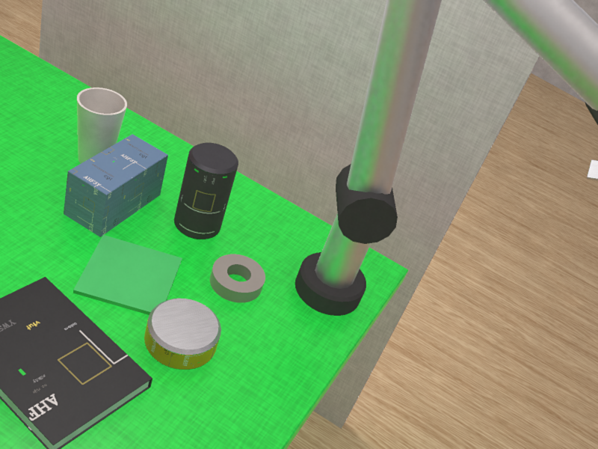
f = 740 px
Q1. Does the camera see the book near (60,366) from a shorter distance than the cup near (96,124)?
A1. Yes.

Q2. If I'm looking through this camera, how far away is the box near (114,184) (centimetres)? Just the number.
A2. 93.9

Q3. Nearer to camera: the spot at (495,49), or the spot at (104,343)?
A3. spot at (104,343)

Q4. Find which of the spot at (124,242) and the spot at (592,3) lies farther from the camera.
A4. spot at (592,3)

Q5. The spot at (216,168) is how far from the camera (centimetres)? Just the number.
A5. 94.2

